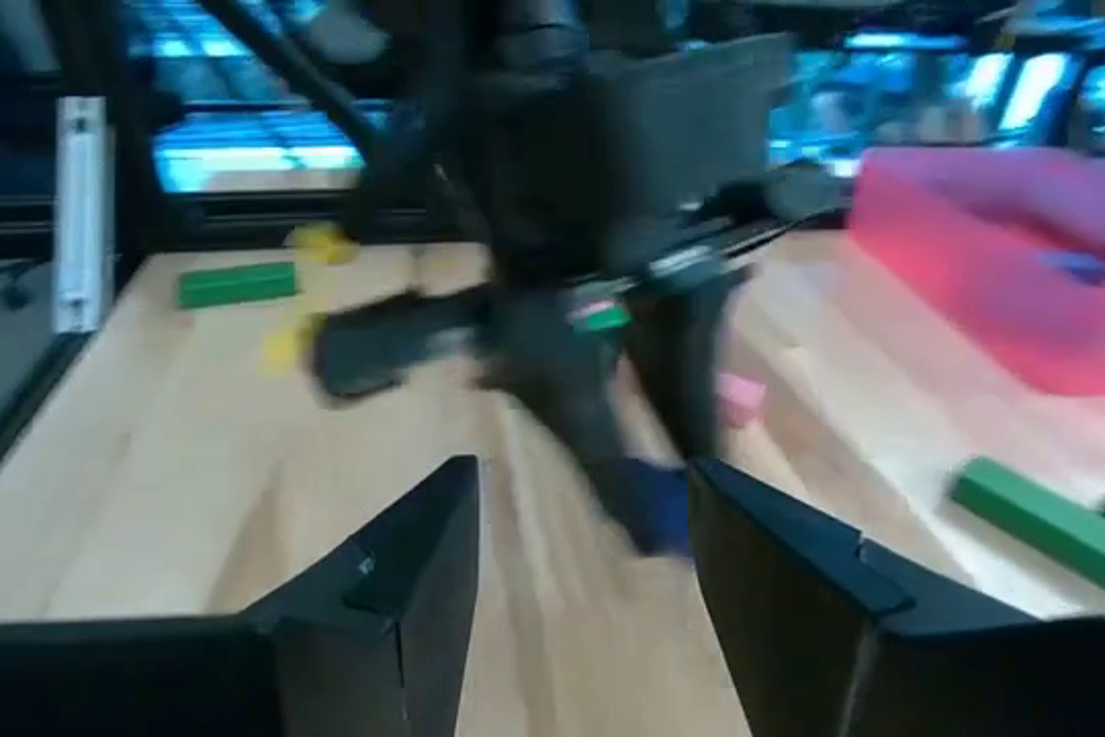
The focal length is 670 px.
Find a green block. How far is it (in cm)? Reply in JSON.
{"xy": [1103, 551], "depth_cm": 26.0}
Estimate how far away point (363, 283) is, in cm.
45.2
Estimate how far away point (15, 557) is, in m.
0.255
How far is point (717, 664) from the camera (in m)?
0.230
